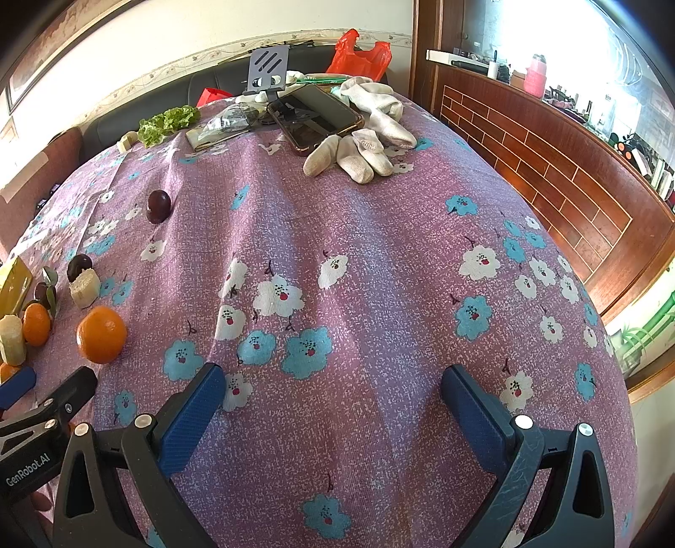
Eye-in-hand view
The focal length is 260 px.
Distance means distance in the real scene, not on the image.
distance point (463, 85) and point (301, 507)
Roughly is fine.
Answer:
About 123 cm.
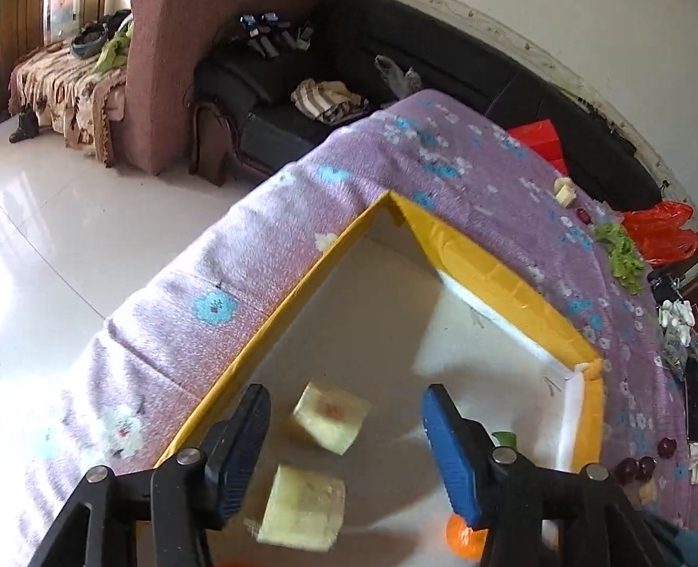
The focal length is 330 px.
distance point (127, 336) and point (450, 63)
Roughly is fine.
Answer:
About 146 cm.
